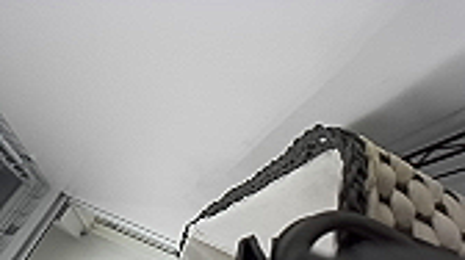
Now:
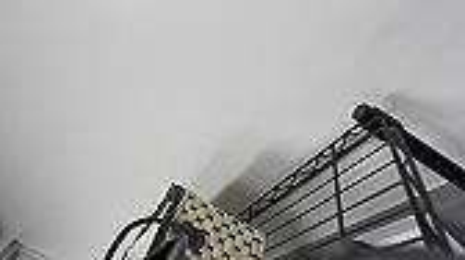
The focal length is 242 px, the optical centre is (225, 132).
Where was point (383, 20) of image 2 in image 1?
out of view
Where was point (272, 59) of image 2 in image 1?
out of view
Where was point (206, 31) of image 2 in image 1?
out of view
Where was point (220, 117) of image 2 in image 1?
out of view
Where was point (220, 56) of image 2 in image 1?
out of view
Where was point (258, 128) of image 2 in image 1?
out of view
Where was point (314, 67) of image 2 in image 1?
out of view
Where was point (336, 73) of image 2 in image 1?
out of view
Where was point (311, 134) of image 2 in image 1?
out of view
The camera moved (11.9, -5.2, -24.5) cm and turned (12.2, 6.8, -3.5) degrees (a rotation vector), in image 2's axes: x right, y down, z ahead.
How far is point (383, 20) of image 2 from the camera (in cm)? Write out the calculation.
Match in image 1: out of view, so can't triangulate
Depth by eye: about 27.3 cm
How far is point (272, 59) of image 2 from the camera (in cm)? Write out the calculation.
Match in image 1: out of view, so can't triangulate
Depth by eye: about 33.7 cm
